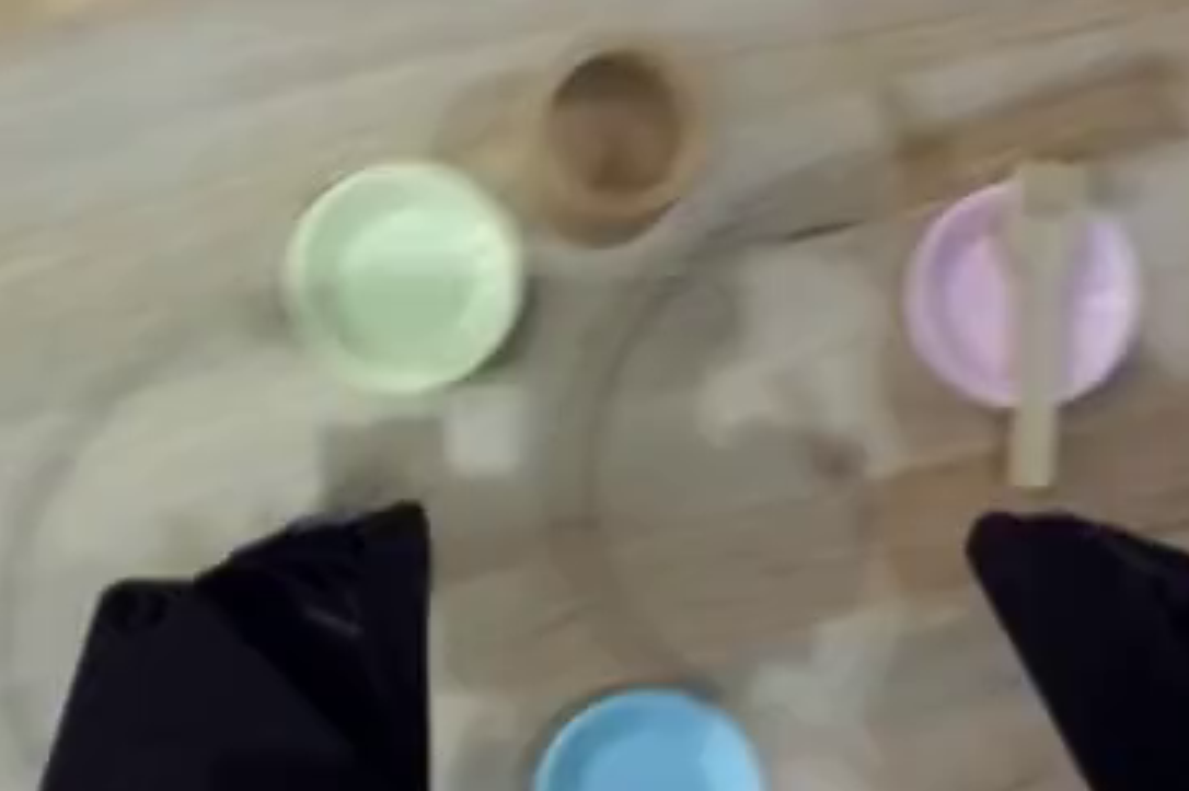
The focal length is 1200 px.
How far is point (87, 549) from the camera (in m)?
0.424
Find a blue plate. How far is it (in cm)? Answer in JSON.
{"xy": [642, 776], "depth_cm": 42.2}
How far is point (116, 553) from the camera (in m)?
0.424
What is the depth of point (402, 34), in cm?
42.3
